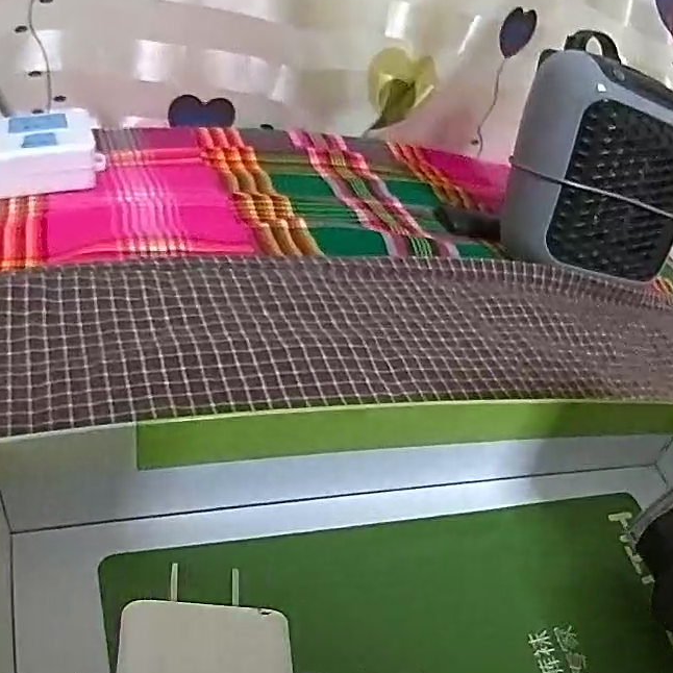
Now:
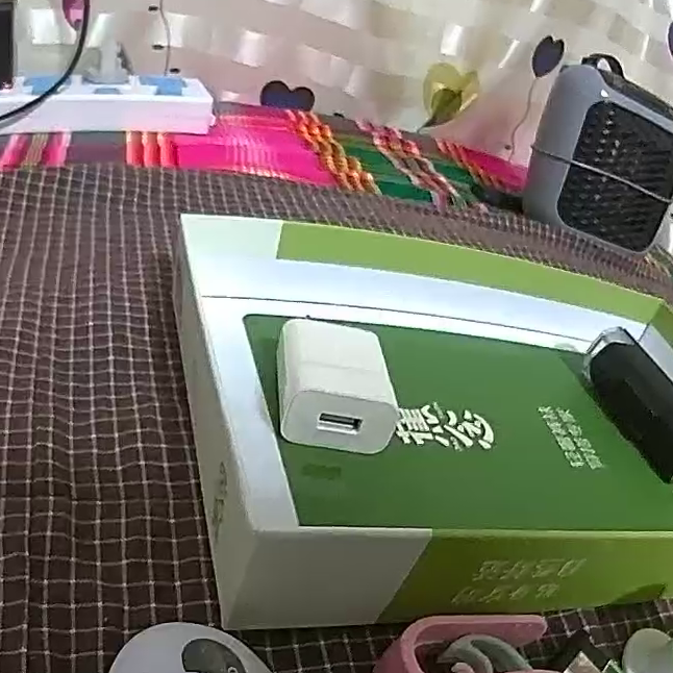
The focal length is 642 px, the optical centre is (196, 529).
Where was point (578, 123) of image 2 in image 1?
[571, 131]
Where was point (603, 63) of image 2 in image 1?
[593, 44]
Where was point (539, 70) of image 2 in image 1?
[508, 49]
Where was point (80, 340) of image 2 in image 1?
out of view
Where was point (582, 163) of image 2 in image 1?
[577, 182]
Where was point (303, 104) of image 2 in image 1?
[221, 119]
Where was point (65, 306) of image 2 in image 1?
out of view
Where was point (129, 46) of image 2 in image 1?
out of view
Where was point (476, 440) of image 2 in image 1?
out of view
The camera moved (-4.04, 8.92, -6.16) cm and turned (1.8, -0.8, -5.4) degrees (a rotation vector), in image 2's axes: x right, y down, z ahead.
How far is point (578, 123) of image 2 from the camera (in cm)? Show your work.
Same point in image 1: (571, 131)
Lens distortion: too large to triangulate
Estimated depth ≈ 28.7 cm
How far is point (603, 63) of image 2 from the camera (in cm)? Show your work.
Same point in image 1: (593, 44)
Lens distortion: too large to triangulate
Estimated depth ≈ 29.9 cm
